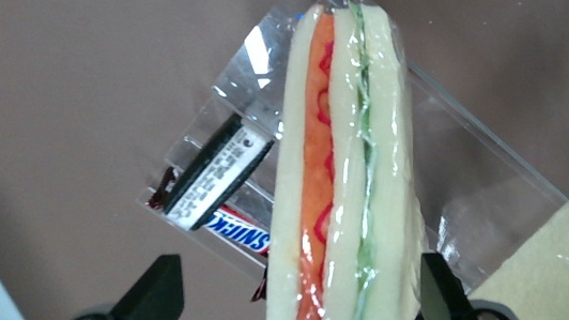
- Does the sandwich at (349, 233) appear on the left or right relative to the tool tip?
- I'm going with right.
- Should the gripper go up or down in the onboard camera view so it's aimed squarely at the sandwich at (349, 233)?
- In the picture, up.
